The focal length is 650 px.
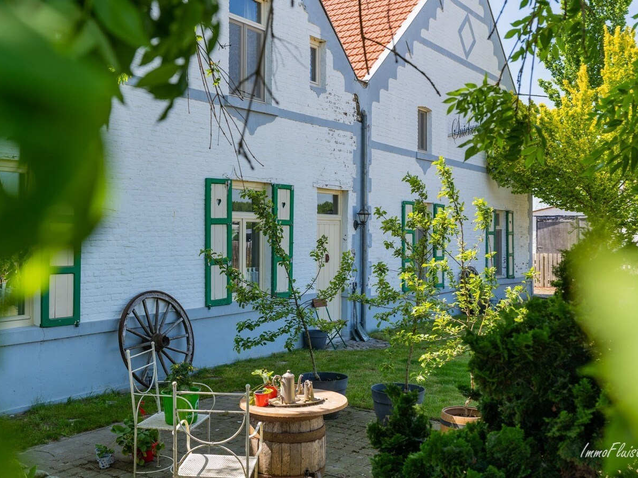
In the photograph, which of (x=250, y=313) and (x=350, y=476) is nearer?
(x=350, y=476)

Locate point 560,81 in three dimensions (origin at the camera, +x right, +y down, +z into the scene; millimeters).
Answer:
(7331, -4792, 19536)

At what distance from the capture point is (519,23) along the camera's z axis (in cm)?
400

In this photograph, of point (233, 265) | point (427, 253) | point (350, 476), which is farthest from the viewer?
point (233, 265)

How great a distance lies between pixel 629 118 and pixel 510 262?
46.6 ft

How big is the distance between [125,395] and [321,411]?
355 centimetres

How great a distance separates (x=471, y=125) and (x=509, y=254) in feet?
13.7

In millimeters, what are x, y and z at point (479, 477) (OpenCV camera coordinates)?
(631, 938, 2527)

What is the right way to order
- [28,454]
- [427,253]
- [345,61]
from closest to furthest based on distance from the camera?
1. [28,454]
2. [427,253]
3. [345,61]

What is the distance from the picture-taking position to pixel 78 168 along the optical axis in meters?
0.31

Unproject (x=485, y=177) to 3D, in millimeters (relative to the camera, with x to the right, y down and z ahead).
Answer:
(4322, -1610, 16749)

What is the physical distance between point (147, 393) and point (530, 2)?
4.59m

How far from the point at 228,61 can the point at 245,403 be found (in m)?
5.57

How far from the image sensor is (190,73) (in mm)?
8534

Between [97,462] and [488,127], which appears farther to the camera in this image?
[97,462]

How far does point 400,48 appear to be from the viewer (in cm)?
1263

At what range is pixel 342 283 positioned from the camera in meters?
7.29

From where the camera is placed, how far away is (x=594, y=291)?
2.24 meters

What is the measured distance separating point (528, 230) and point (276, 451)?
51.0 ft

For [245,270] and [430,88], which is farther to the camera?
[430,88]

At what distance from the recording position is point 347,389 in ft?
26.5

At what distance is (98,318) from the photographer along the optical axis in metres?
7.83

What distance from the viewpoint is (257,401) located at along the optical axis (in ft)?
17.7
